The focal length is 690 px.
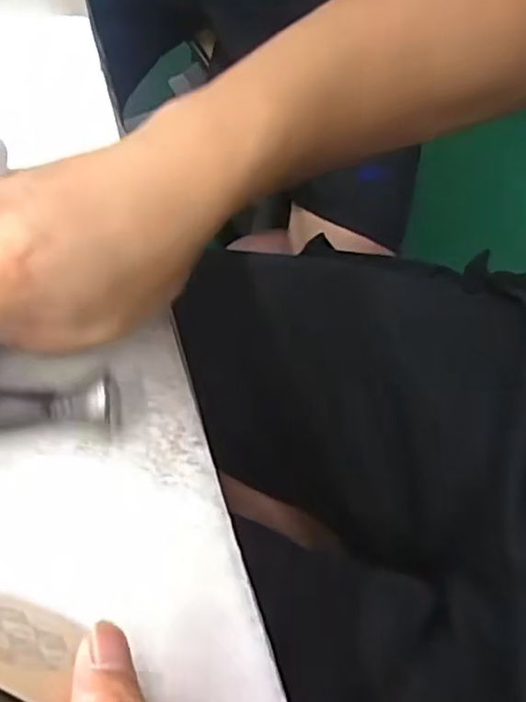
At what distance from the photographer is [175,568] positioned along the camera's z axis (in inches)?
11.43

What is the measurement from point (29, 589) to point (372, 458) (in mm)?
299

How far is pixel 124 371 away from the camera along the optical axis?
0.324 meters

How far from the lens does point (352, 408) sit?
1.738 ft

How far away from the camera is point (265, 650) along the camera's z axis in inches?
11.15

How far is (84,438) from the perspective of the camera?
308mm

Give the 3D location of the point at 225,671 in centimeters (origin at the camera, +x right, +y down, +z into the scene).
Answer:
(-1.6, 12.2, 27.6)

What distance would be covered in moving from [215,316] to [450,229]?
998 mm

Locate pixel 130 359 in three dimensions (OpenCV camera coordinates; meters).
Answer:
(-0.065, 0.003, 0.326)

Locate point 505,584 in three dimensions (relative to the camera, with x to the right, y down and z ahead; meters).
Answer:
(0.128, 0.125, 0.401)

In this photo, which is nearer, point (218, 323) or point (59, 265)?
point (59, 265)

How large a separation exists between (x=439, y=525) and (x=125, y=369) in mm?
279

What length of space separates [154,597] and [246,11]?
0.757 m

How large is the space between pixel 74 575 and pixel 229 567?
0.065 meters

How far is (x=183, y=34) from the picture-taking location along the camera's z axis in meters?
0.855

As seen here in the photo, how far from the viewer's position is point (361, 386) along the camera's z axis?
0.530 m

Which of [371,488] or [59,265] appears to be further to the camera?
[371,488]

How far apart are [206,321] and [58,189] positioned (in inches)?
10.83

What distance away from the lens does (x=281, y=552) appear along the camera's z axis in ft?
1.584

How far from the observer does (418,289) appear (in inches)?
20.86
